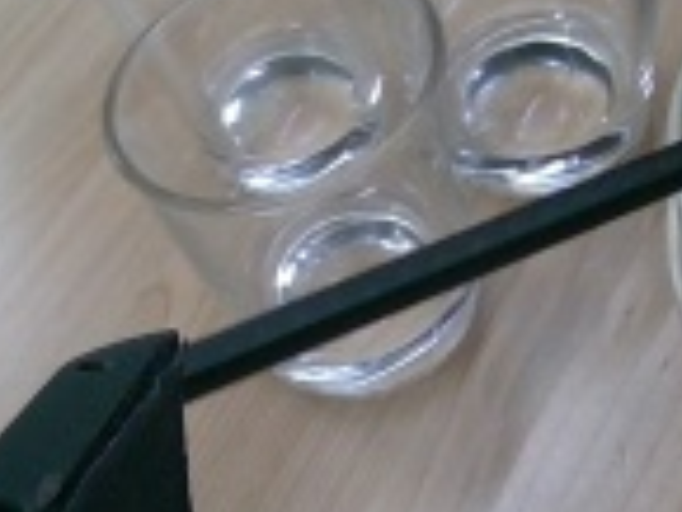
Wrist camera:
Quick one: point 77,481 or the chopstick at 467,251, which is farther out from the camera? The chopstick at 467,251.
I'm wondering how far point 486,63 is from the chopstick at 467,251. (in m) 0.136 m.
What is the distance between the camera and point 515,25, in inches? 9.5 in.
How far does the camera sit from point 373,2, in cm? 23.3 cm.
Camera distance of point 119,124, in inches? 8.6 in.
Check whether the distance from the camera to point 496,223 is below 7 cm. No.
